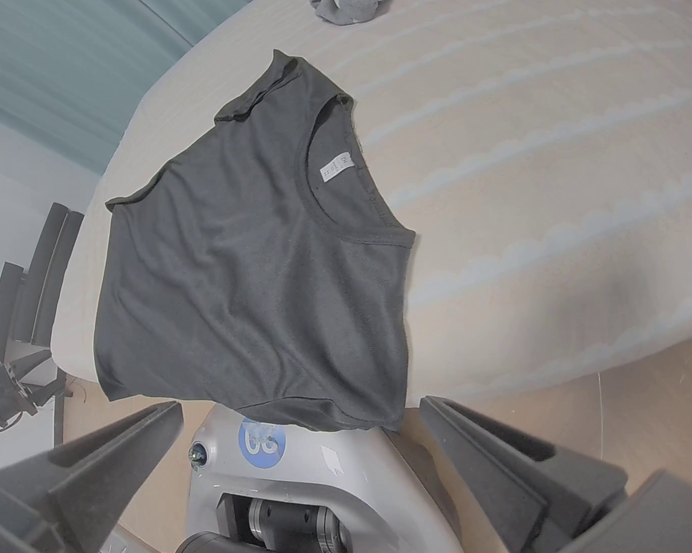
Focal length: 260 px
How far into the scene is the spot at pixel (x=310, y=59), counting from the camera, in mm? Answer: 311
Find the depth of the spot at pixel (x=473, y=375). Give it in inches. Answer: 6.0
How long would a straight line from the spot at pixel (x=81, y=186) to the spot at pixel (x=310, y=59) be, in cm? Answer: 267.6
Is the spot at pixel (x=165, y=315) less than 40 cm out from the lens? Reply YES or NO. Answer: YES
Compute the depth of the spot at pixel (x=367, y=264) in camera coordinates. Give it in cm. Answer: 19.0
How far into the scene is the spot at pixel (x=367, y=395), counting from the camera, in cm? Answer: 17.1
